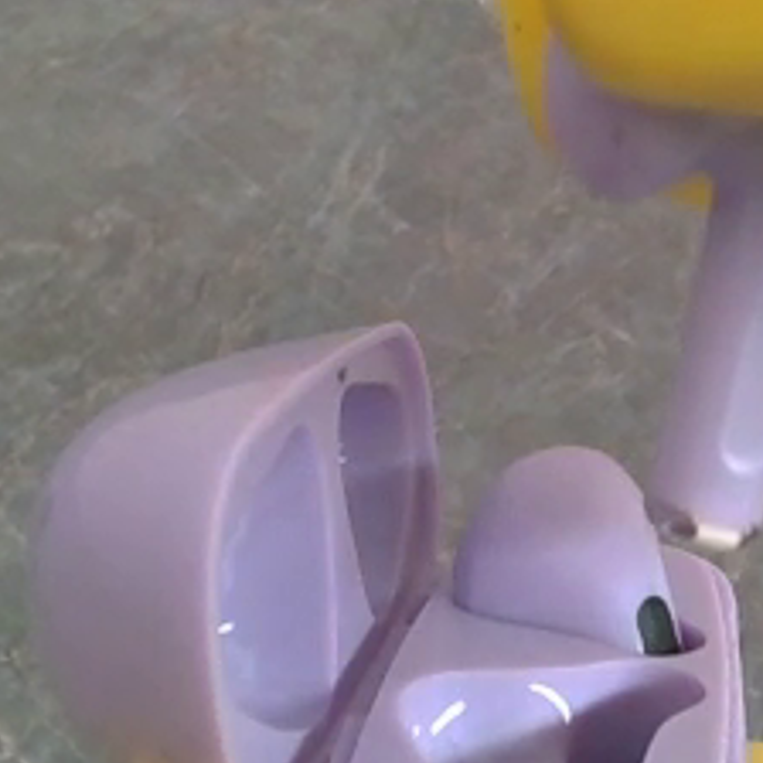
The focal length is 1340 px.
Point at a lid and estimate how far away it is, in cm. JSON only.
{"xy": [236, 529], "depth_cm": 6.5}
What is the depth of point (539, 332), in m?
0.534
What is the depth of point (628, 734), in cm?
7.3
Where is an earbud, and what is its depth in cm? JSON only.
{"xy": [560, 553], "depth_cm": 7.9}
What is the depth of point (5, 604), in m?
0.331
